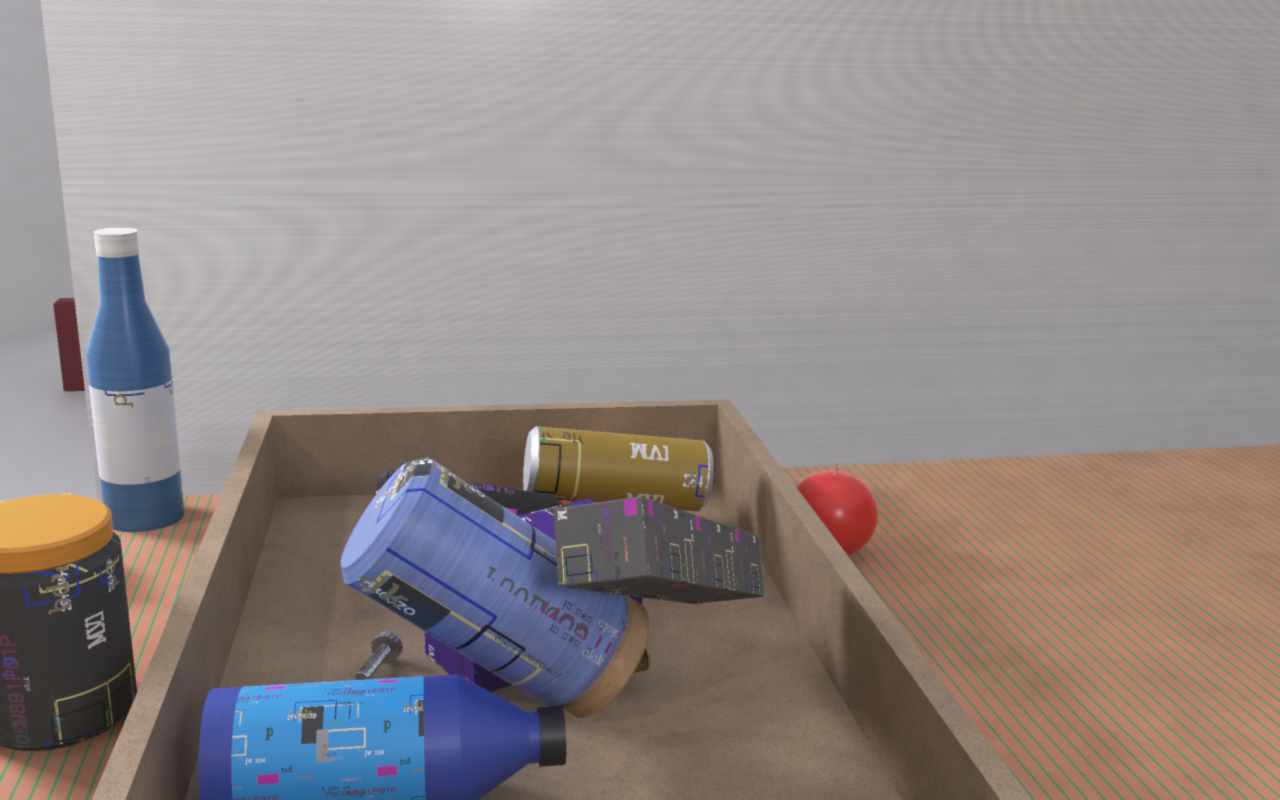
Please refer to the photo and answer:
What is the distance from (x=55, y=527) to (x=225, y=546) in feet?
0.40

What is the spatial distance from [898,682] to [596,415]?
0.46 m

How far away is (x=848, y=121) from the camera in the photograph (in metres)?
1.42

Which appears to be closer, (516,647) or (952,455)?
(516,647)

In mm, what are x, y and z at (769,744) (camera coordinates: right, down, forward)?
(74, 196, 704)

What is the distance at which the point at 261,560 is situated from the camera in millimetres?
917

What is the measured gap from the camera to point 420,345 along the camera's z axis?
1401 millimetres

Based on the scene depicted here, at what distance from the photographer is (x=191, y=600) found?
0.70 metres

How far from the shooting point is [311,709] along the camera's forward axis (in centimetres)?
60.5

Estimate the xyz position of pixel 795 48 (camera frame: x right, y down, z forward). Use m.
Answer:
(0.174, -0.392, 1.382)

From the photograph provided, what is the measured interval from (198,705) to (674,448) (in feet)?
1.22

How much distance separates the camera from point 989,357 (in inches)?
60.85

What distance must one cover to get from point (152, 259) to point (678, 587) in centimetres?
89.9

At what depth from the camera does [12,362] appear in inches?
146.88

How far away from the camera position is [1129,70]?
1.47 m

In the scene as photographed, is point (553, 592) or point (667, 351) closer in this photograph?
point (553, 592)

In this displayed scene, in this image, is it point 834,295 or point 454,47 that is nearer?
point 454,47

